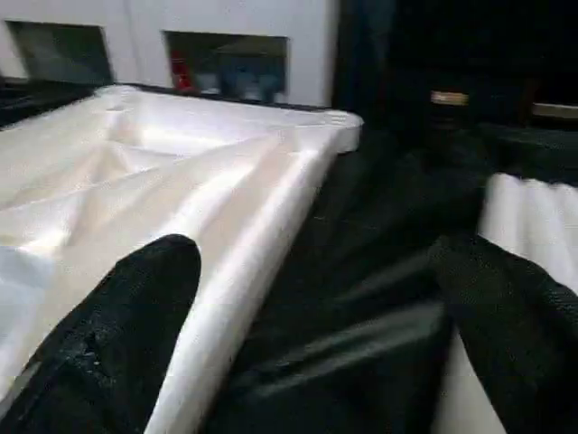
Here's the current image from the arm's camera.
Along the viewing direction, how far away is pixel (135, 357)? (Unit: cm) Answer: 6.6 centimetres.
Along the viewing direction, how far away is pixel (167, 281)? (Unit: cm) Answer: 7.9 centimetres.
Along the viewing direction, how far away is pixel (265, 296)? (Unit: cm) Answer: 22.7 centimetres.
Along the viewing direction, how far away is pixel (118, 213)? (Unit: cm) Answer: 27.1 centimetres.
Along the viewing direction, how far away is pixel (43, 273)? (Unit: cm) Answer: 21.3 centimetres.
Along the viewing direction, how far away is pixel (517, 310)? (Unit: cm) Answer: 6.9 centimetres.
